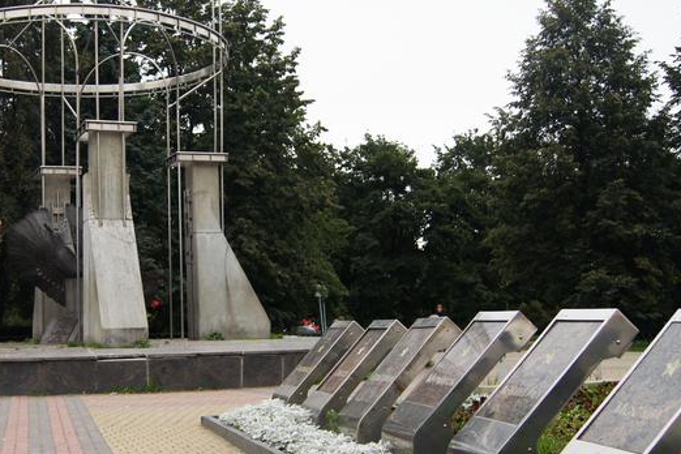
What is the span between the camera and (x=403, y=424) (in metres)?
8.28

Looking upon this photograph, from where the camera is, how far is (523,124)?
38532 mm

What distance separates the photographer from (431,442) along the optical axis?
800 centimetres

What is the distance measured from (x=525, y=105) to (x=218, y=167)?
18839 mm

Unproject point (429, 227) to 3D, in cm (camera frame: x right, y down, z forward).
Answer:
(452, 6, 5171)

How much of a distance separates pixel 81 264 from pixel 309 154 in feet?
51.5

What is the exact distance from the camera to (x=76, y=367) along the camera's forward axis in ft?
56.5

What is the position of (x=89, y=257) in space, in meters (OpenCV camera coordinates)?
(-5.05, 0.61, 19.57)

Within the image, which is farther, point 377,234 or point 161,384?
point 377,234

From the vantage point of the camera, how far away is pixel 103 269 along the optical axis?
1913 cm

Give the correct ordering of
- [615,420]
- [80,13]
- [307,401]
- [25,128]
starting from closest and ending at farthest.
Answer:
[615,420], [307,401], [80,13], [25,128]

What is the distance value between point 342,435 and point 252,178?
23379mm

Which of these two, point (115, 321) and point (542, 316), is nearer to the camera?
point (115, 321)

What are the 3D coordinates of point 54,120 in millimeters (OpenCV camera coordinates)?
(-9396, -3508, 32025)

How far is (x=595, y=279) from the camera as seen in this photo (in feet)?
112

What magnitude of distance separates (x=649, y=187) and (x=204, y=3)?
17.0 meters

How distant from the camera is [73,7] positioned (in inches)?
791

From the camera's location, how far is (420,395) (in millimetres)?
8449

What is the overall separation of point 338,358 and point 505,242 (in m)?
26.5

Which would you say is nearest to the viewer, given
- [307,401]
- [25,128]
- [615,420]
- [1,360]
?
[615,420]

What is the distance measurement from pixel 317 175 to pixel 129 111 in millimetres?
7197

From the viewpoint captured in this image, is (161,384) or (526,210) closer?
(161,384)

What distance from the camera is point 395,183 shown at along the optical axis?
2041 inches
